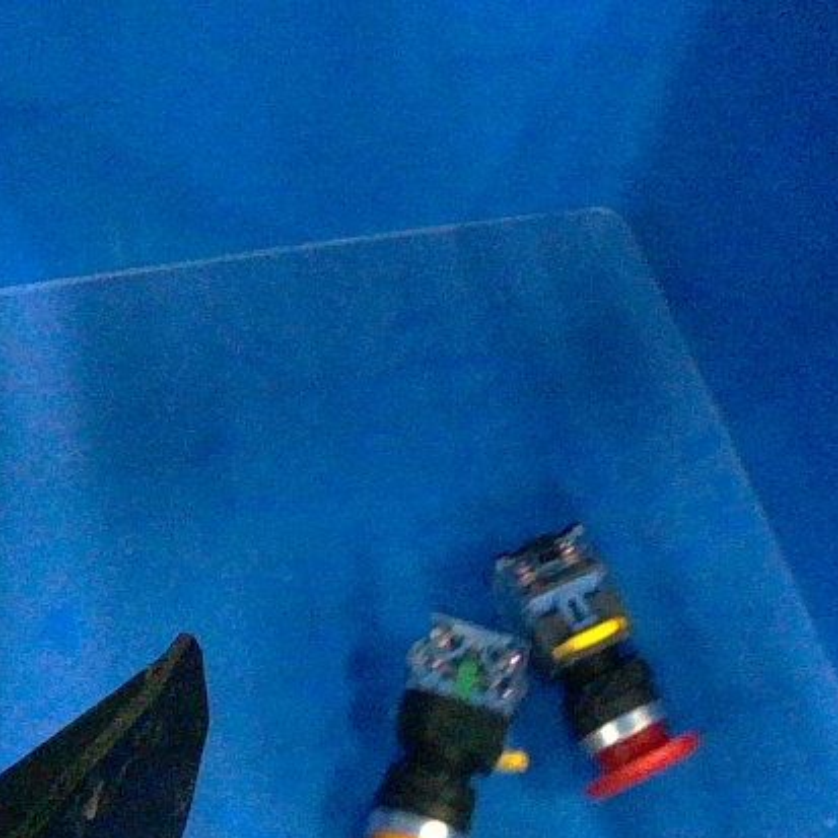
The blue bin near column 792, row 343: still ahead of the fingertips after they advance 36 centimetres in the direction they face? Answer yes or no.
no
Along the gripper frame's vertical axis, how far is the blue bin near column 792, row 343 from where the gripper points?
down 2.7 centimetres
